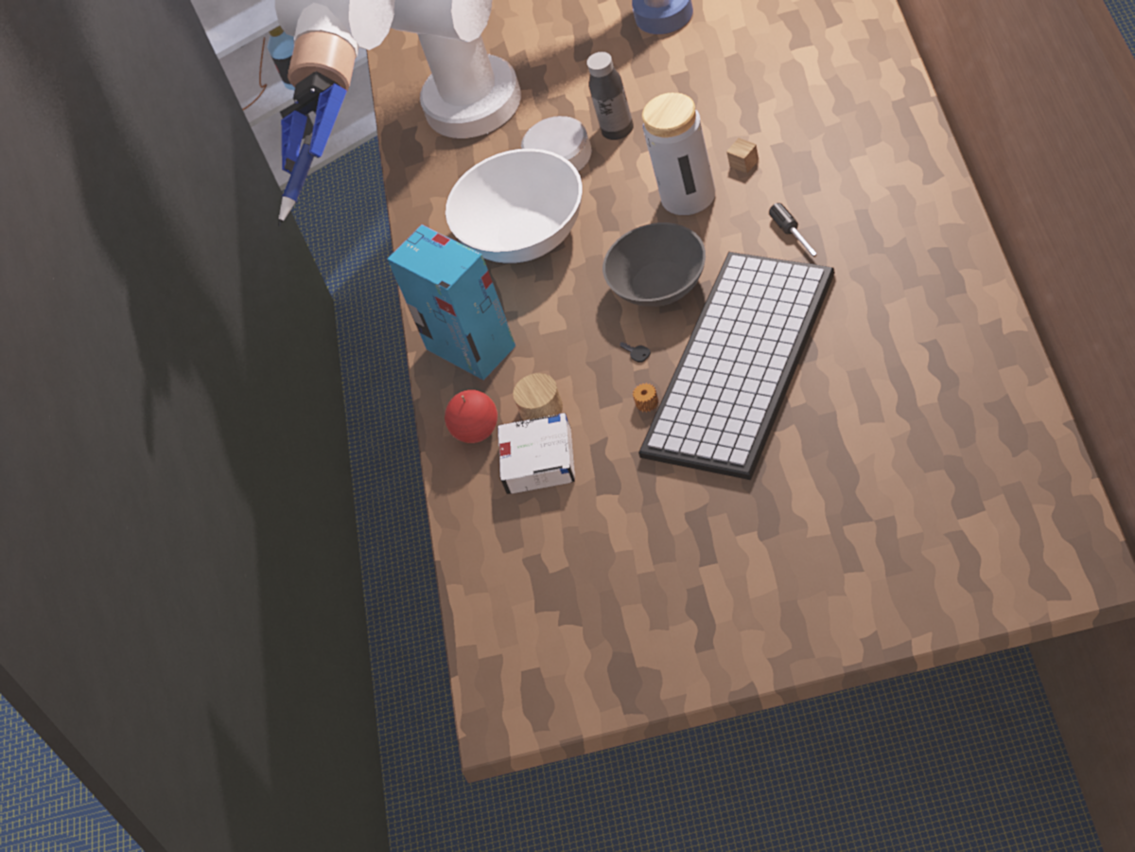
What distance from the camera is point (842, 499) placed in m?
1.988

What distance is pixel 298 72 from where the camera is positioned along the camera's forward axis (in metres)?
2.205

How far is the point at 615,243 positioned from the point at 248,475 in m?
0.700

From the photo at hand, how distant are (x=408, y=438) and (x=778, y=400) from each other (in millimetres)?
1411

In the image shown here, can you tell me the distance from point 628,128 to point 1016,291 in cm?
55.7

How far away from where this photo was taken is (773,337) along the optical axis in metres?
2.120

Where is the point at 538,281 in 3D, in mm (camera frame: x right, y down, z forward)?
(-35, -174, 2274)

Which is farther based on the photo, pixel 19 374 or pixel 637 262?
pixel 637 262

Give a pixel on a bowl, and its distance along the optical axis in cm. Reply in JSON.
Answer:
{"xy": [654, 264], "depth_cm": 224.3}

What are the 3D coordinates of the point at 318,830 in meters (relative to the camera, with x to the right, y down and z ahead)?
(-0.331, 0.537, 2.503)

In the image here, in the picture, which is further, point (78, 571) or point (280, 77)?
point (280, 77)

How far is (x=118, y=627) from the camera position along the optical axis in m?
1.934

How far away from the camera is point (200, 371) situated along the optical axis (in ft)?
8.247

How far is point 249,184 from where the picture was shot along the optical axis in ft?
10.293

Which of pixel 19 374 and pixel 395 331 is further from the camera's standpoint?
pixel 395 331

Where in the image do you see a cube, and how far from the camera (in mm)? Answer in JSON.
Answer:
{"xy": [742, 155], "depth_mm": 2290}

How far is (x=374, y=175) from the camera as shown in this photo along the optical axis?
3822 mm

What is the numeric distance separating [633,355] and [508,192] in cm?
31.8

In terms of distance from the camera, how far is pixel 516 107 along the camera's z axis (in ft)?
8.085
